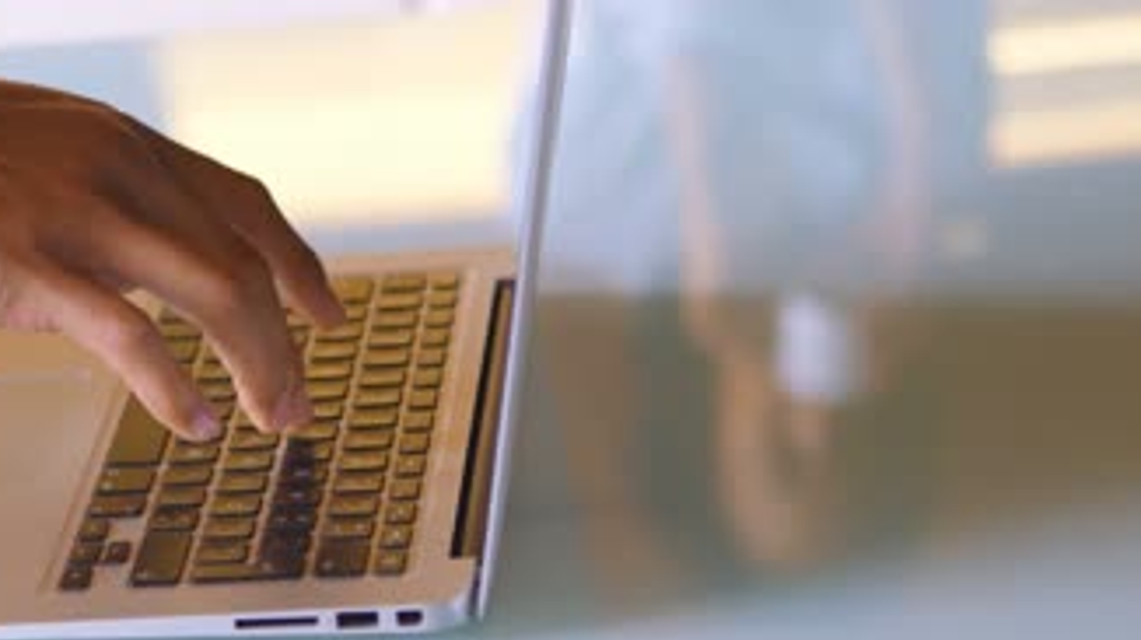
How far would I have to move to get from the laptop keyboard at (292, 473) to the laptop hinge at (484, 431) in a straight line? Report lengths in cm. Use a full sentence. Measured point to point, the laptop keyboard at (292, 473) and the laptop hinge at (484, 431) are 6.4 cm apart.
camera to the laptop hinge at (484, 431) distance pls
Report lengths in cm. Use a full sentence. Looking through the camera, the laptop hinge at (484, 431) is about 136.4 cm away.
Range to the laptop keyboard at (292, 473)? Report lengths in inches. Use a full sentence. From the lens, the laptop keyboard at (292, 473) is about 52.9 in away.
